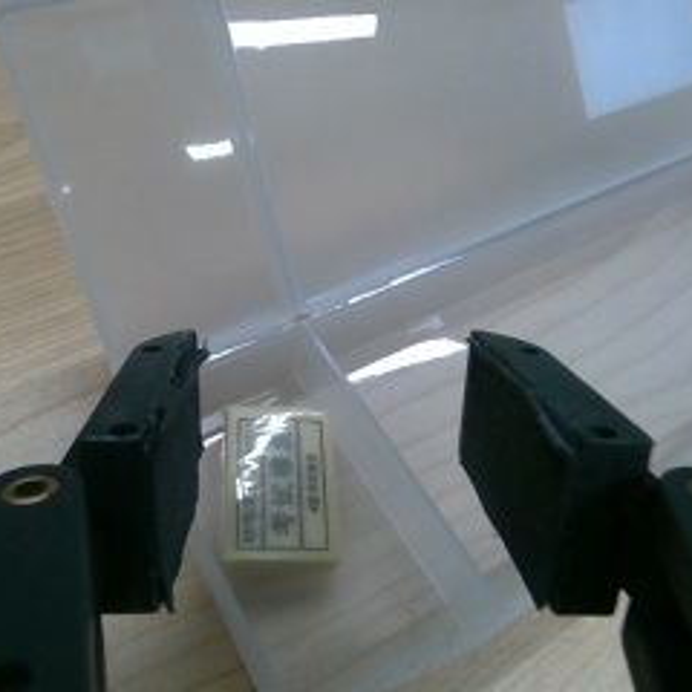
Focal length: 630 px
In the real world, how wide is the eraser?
0.023 metres
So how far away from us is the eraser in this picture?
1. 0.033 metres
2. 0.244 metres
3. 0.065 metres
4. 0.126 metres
4.
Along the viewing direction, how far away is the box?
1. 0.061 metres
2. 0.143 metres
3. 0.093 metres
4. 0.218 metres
2.
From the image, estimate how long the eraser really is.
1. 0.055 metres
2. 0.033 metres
2.
